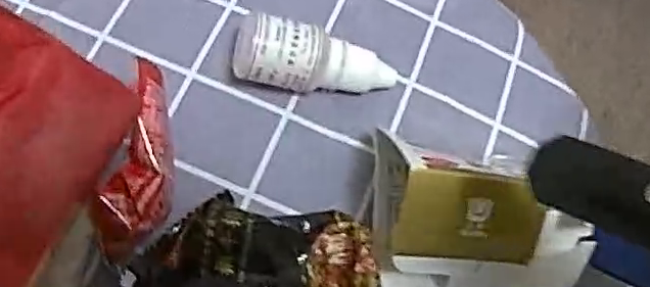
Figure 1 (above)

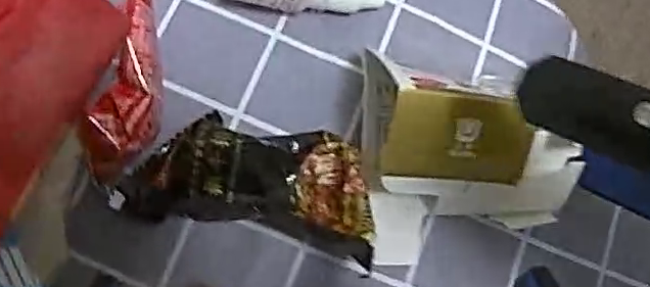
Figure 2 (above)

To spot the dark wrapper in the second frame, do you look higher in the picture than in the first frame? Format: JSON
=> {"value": "yes"}
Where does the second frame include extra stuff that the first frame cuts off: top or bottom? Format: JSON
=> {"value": "bottom"}
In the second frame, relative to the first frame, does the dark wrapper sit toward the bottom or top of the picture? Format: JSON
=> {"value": "top"}
